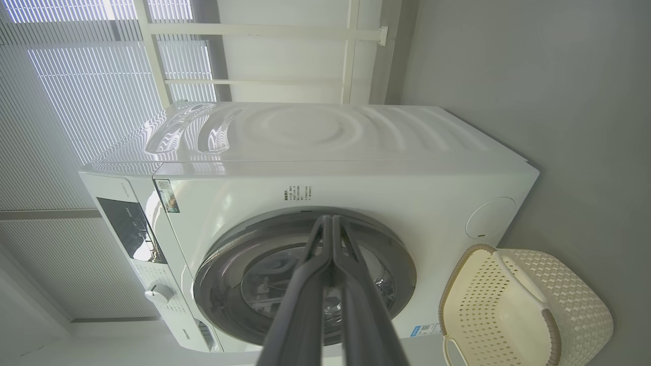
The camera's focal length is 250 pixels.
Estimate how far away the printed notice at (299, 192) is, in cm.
42.0
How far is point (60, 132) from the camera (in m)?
1.28
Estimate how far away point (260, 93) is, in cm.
121.8
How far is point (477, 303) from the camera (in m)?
0.56
